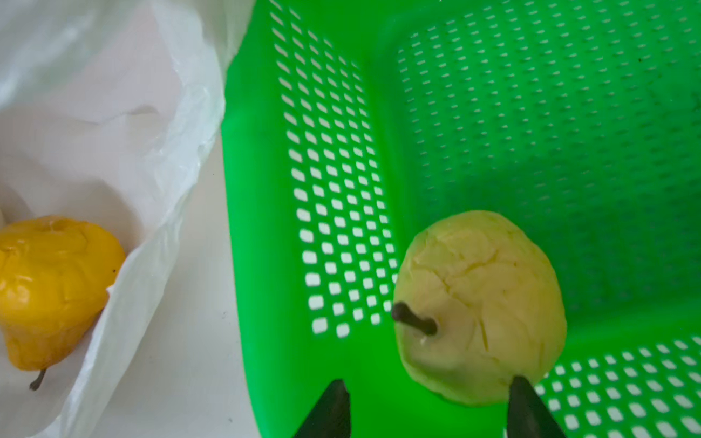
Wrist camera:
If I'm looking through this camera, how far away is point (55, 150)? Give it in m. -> 0.305 metres
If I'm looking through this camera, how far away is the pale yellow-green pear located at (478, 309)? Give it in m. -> 0.110 metres
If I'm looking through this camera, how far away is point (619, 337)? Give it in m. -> 0.150 metres
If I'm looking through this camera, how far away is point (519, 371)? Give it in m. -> 0.108 metres
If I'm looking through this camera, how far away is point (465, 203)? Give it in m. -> 0.188 metres
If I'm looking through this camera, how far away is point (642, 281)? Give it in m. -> 0.152 metres
